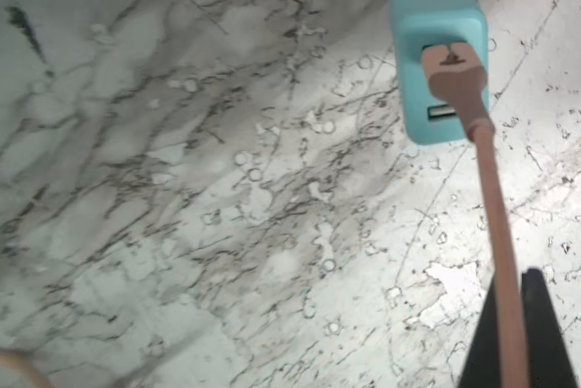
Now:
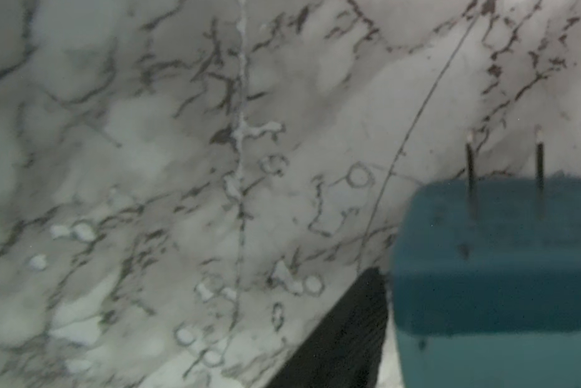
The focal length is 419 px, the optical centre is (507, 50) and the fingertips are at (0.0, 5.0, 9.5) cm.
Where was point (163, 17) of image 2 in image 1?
out of view
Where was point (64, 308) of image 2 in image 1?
[162, 136]
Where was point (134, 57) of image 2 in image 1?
out of view
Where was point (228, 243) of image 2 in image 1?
[281, 98]
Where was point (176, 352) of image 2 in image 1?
[232, 170]
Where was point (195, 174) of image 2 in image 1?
[269, 54]
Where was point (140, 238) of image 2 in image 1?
[225, 91]
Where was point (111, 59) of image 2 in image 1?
out of view
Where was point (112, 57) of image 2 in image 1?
out of view
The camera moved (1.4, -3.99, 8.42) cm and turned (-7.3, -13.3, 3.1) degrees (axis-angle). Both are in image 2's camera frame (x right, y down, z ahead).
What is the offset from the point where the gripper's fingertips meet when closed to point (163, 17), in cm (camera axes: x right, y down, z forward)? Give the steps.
Match in image 1: out of view, so can't triangulate
Estimated depth ≈ 8.0 cm
Right of the camera = (x − centre x) × depth / focal length = (163 − 507) × 8.0 / 419 = -6.6 cm
Down from the camera = (y − centre y) × depth / focal length = (17 − 50) × 8.0 / 419 = -0.6 cm
Offset = (right, down, depth) − fingertips = (-6.6, -0.6, 8.0) − (0.0, 5.0, 9.5) = (-6.6, -5.6, -1.5) cm
Between the fingers? no
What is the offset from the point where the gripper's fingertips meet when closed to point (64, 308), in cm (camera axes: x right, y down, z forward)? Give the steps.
Match in image 1: (162, 136)
Lens distortion: small
Corrected for the turn = (162, 136) rotated by (7.3, 13.3, -3.1) degrees = (308, 87)
Parallax in x = 308 − 64 = 244 px
Pixels from centre = 308 − 507 = -199 px
Depth = (focal length × move right − pixels from centre × move ahead) / parallax = (419 × 1.4 − (-199) × 8.42) / 244 = (586.6 − (-1675.58)) / 244 = 2262.18 / 244 = 9.3 cm
Right of the camera ≈ -9.9 cm
Down from the camera ≈ 5.3 cm
Offset = (right, down, depth) − fingertips = (-9.9, 5.3, 9.3) − (0.0, 5.0, 9.5) = (-9.9, 0.3, -0.2) cm
Between the fingers? no
